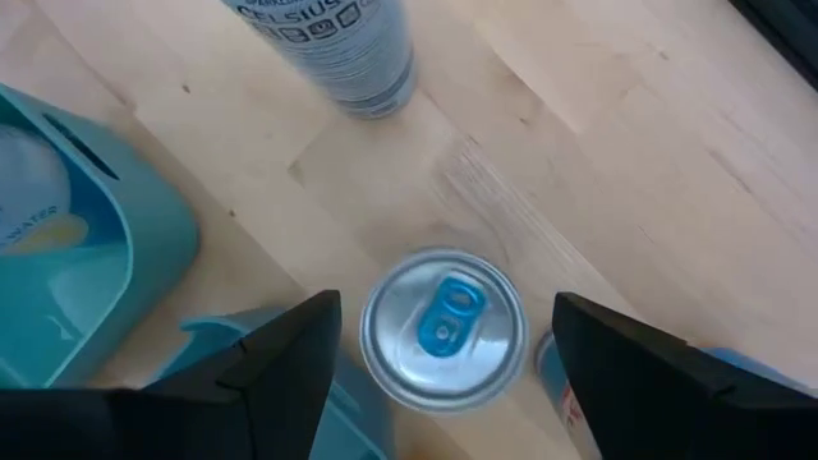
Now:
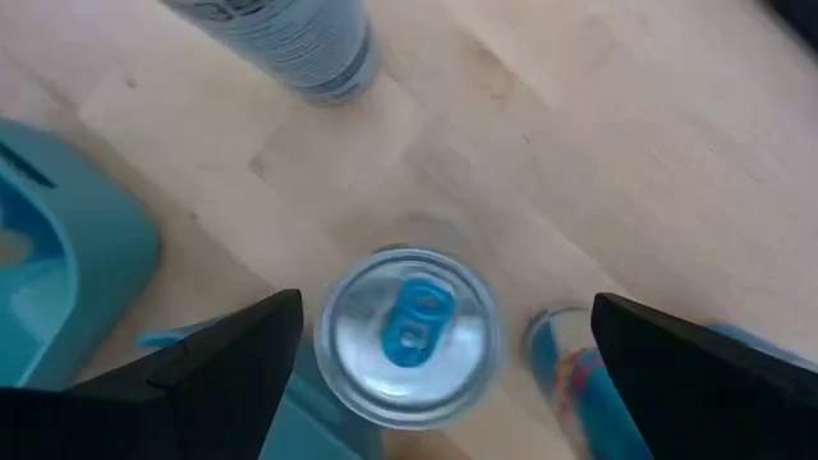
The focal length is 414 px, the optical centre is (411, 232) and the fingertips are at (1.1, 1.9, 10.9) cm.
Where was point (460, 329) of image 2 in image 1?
[489, 325]
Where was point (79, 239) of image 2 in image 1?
[135, 227]
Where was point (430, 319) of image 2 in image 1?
[463, 314]
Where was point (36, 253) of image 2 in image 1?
[88, 239]
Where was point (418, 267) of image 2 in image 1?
[454, 268]
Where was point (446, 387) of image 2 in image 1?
[474, 378]
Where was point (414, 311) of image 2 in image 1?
[449, 306]
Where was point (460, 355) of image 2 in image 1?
[488, 350]
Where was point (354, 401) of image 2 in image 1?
[391, 388]
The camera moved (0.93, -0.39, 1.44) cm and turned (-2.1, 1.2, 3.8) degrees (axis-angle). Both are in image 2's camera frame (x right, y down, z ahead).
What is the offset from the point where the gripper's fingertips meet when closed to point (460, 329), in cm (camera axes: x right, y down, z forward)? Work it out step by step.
Same point in image 1: (489, 325)
Lens distortion: small
Corrected for the turn = (489, 325) rotated by (2.1, -1.2, -3.8) degrees = (485, 304)
Disparity in x = 485 - 460 = 25 px
Pixels from centre = 485 - 411 = 74 px
Depth = (focal length · move right - pixels from centre · move ahead) / disparity = (414 · 0.93 - 74 · 1.44) / 25 = (385.02 - 106.56) / 25 = 278.46 / 25 = 11.1 cm
Right of the camera = (x - centre x) · depth / focal length = (460 - 411) · 11.1 / 414 = 1.3 cm
Down from the camera = (y - centre y) · depth / focal length = (329 - 232) · 11.1 / 414 = 2.6 cm
Offset = (right, down, depth) - fingertips = (1.3, 2.6, 11.1) - (1.1, 1.9, 10.9) = (0.2, 0.7, 0.2) cm
Between the fingers? yes
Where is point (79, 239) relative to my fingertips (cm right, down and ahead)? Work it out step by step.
Same point in image 1: (135, 227)
Lens distortion: small
Corrected for the turn = (135, 227) rotated by (2.1, -1.2, -3.8) degrees = (122, 231)
Disparity in x = 122 - 79 = 43 px
Pixels from centre = 122 - 411 = -289 px
Depth = (focal length · move right - pixels from centre · move ahead) / disparity = (414 · 0.93 - (-289) · 1.44) / 43 = (385.02 - (-416.16)) / 43 = 801.18 / 43 = 18.6 cm
Right of the camera ≈ -15.1 cm
Down from the camera ≈ 0.3 cm
Offset = (right, down, depth) - fingertips = (-15.1, 0.3, 18.6) - (1.1, 1.9, 10.9) = (-16.2, -1.6, 7.7) cm
Between the fingers? no
